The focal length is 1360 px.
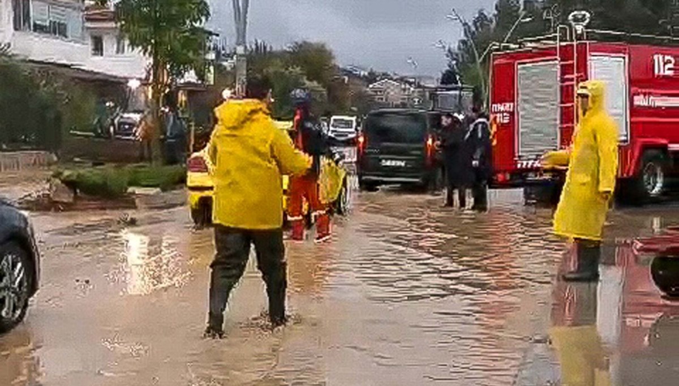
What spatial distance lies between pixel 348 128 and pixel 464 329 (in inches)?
2024

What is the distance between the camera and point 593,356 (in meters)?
8.72

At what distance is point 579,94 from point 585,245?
130 centimetres

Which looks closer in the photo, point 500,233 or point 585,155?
point 585,155

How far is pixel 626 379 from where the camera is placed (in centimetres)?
800

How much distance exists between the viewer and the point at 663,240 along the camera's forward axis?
10977 millimetres

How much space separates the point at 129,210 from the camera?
20.9 metres

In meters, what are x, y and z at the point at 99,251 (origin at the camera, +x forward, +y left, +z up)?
(15.07, 2.66, -0.65)

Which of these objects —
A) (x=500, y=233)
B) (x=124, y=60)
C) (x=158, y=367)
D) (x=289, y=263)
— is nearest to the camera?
(x=158, y=367)

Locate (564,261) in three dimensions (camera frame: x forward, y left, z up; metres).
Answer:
(14.09, -2.34, -0.71)

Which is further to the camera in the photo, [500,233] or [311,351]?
[500,233]

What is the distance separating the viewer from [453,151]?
22.2m

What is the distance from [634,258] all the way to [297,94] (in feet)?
14.4

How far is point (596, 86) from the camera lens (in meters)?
11.6

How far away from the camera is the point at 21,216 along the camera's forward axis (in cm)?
1009

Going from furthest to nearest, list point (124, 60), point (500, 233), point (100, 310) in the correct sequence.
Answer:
1. point (124, 60)
2. point (500, 233)
3. point (100, 310)

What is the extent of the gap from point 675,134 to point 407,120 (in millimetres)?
5896

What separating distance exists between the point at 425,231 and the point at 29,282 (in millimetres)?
8253

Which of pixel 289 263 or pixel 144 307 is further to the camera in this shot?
pixel 289 263

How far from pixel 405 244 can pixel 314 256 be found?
6.29 ft

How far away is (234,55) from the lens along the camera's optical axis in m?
28.7

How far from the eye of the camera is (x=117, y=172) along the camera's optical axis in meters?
21.7

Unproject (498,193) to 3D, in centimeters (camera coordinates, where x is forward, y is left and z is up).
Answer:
(2806, -328, -2)
